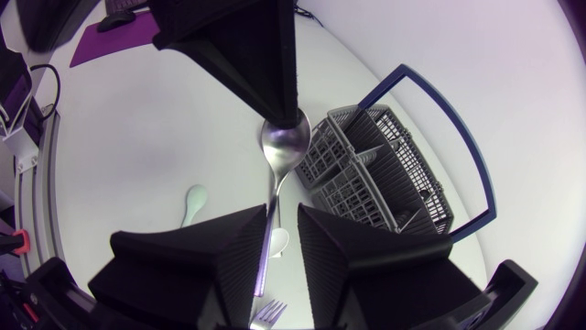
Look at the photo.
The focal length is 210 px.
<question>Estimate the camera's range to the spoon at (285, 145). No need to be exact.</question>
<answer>0.11 m.</answer>
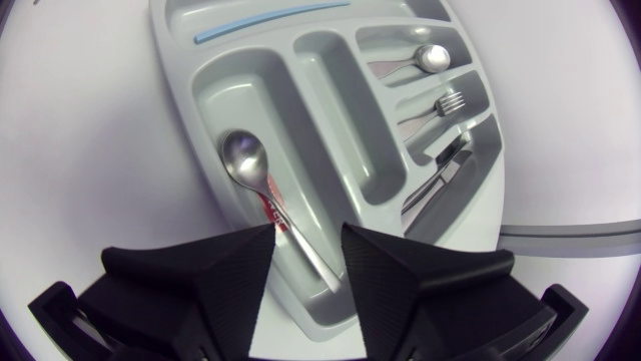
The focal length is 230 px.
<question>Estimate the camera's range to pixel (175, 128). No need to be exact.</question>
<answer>0.13 m.</answer>
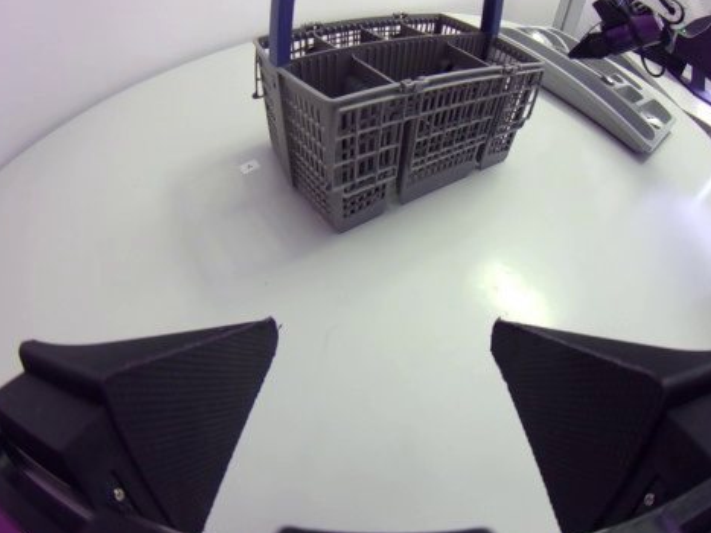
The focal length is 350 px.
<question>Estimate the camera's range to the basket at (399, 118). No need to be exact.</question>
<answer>0.20 m.</answer>
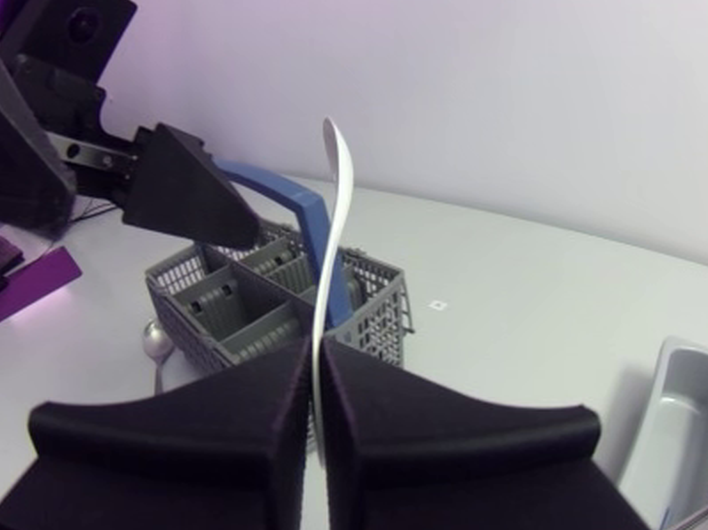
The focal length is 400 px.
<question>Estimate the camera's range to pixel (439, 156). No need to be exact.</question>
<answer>0.69 m.</answer>
